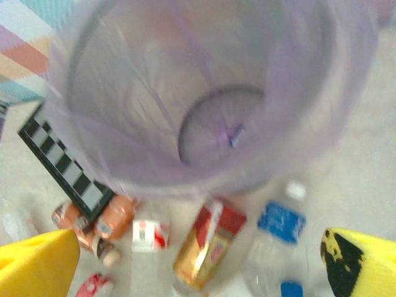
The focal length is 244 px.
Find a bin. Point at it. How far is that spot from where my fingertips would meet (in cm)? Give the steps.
Where the fingertips would meet: at (198, 240), depth: about 9.3 cm
Bin: at (124, 93), depth: about 34.0 cm
Forward = object depth - fingertip depth = 34.0 - 9.3 = 24.7 cm
Right of the fingertips: about -10.1 cm
Down from the fingertips: about -11.3 cm
Distance = sqrt(forward^2 + right^2 + down^2) = sqrt(24.7^2 + (-10.1)^2 + (-11.3)^2) = 29.0 cm
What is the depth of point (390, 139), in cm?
38.7
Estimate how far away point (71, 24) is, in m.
0.264
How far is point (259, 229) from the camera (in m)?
0.417
